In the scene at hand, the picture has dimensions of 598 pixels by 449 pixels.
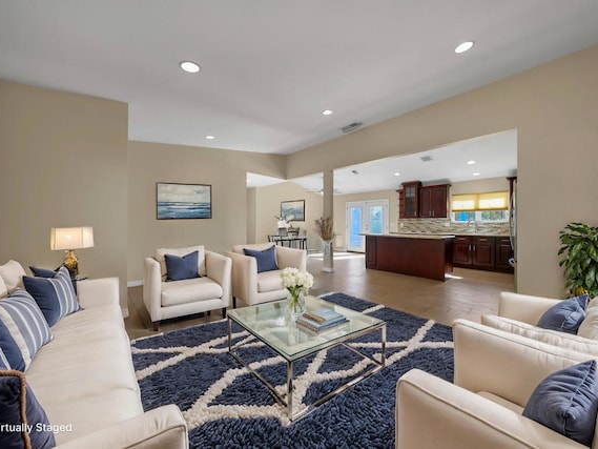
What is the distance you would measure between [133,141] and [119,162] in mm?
1859

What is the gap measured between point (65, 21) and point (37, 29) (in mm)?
316

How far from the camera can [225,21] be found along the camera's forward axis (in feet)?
7.23

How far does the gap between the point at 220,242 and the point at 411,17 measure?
509 cm

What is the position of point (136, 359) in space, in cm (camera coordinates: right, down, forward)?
(-135, 112, 238)

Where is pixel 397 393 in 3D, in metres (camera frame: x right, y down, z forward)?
(0.38, 0.64, 1.04)

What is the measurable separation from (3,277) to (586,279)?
4.77 metres

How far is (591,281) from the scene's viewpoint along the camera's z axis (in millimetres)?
2363

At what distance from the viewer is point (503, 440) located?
0.77 meters

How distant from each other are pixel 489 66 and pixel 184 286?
4095 millimetres

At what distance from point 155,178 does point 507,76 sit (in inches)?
225

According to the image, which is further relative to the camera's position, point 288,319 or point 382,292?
point 382,292

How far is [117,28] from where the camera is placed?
2.29m

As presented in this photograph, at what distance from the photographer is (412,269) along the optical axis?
5761 mm

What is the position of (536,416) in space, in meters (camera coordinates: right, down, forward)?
(0.73, 0.59, 0.82)

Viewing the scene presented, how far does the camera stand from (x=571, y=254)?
2.51 meters

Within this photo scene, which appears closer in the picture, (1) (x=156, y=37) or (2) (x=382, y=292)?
(1) (x=156, y=37)

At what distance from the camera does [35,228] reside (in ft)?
10.9

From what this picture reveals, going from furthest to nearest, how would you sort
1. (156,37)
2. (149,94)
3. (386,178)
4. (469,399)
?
(386,178)
(149,94)
(156,37)
(469,399)

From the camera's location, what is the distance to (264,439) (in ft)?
4.92

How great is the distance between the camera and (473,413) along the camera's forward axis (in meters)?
0.86

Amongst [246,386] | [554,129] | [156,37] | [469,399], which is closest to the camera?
[469,399]
